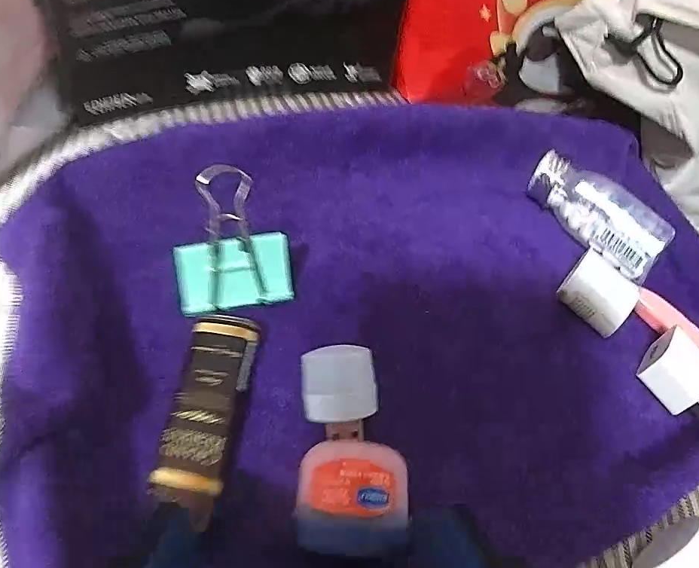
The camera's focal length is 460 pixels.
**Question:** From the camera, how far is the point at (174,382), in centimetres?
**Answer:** Close to 15.6 centimetres.

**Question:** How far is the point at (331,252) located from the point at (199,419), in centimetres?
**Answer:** Somewhere around 9.4 centimetres.

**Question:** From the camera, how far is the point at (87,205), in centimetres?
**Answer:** The depth is 17.9 centimetres.

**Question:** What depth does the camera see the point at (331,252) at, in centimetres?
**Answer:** Its depth is about 20.2 centimetres.

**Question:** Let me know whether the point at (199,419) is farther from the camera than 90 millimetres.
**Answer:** yes

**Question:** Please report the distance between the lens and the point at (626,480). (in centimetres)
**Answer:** The depth is 15.2 centimetres.

